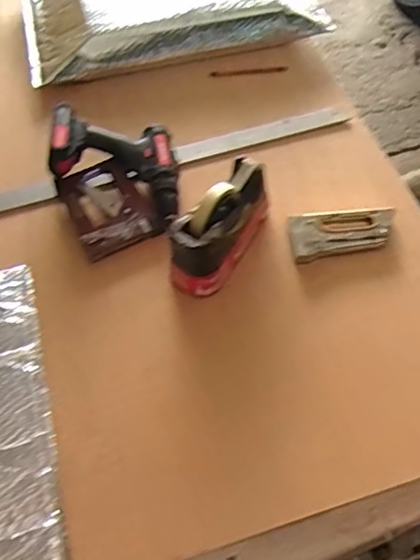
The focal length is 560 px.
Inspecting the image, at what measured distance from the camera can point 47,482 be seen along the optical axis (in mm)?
706

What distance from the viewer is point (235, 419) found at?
76.2 centimetres

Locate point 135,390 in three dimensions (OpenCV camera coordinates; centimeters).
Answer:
(-9.9, 14.6, 77.1)

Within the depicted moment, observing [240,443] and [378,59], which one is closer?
[240,443]

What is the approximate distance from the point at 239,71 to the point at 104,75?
0.266 meters

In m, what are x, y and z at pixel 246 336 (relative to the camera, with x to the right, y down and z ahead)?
(0.052, 0.078, 0.809)

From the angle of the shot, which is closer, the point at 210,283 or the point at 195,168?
the point at 210,283

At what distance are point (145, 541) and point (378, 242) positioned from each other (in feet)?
1.740

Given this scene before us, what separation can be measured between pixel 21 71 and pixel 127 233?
0.503 m

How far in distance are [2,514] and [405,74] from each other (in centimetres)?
217.1

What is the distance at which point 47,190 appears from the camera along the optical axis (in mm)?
919

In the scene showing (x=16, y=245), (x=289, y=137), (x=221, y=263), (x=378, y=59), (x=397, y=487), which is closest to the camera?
(x=397, y=487)

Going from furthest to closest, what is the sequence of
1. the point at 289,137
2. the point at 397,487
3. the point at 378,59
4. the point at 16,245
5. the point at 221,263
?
the point at 378,59 > the point at 289,137 > the point at 16,245 > the point at 221,263 > the point at 397,487

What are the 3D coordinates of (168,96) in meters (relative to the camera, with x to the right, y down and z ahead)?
(-0.079, -0.353, 1.059)

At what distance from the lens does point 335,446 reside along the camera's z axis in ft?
2.430

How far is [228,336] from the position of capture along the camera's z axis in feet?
2.647

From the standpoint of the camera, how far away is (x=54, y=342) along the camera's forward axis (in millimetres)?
801

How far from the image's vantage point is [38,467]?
0.716 meters

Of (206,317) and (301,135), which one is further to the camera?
(301,135)

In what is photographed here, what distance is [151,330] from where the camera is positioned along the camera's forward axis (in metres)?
0.806

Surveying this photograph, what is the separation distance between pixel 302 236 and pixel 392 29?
75.07 inches

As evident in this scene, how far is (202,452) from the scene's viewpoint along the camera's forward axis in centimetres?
74.3
